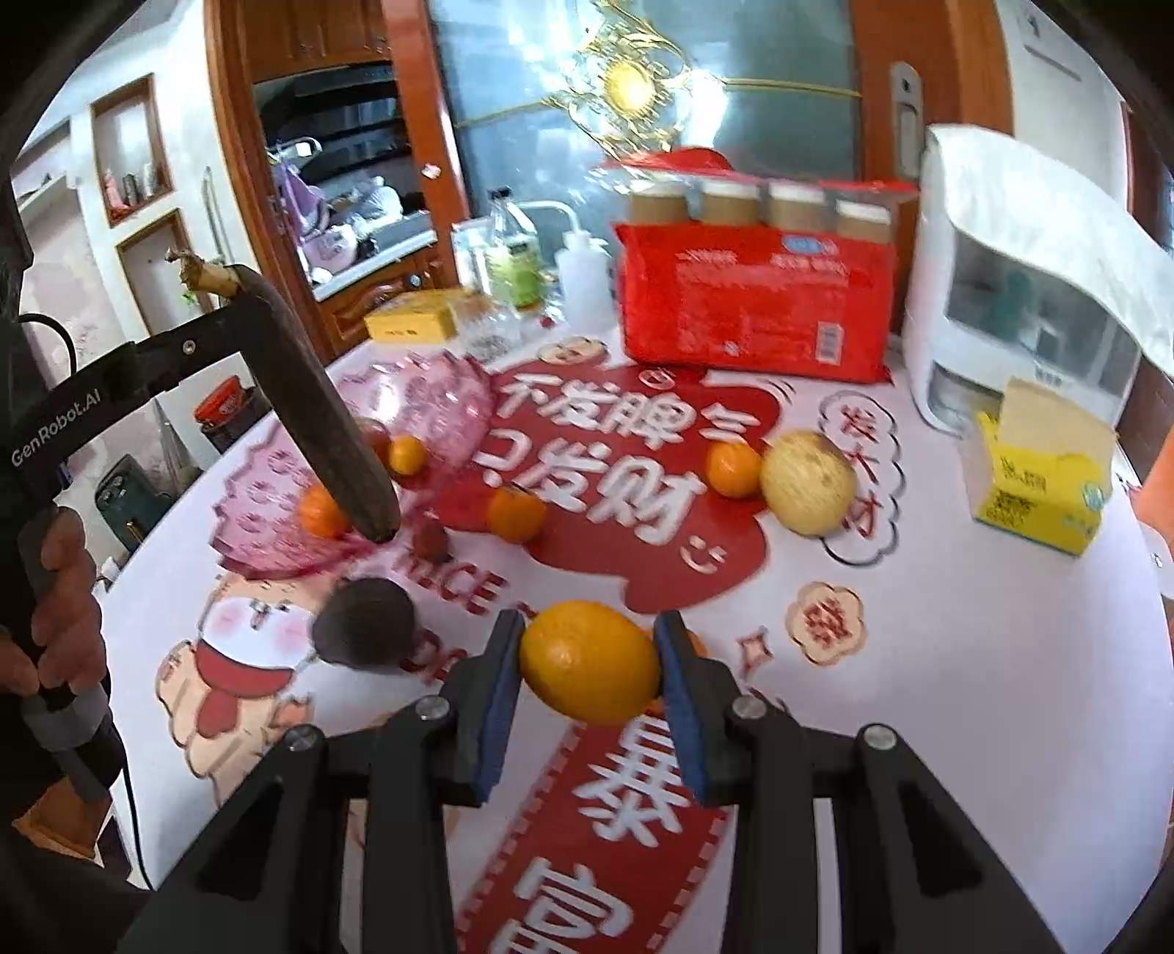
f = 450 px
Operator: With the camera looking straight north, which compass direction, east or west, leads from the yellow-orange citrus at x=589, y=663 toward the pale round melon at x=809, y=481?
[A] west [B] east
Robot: [B]
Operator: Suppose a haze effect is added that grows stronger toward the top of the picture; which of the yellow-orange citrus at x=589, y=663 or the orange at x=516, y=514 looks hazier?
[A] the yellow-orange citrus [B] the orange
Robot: [B]
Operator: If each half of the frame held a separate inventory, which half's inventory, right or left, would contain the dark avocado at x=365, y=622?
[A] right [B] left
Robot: [B]
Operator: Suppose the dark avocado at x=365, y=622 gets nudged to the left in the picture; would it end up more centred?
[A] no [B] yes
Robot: [A]
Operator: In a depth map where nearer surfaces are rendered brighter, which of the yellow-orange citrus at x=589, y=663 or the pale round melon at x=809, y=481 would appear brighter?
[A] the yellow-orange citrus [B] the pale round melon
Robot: [A]
